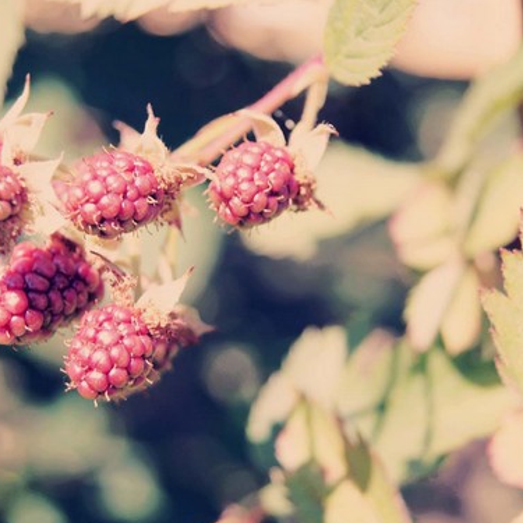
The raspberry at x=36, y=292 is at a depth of 9 inches.
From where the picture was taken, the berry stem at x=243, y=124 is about 9 inches away.
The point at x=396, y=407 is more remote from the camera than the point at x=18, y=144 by 3 inches.
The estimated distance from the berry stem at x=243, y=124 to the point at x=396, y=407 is 4 inches.
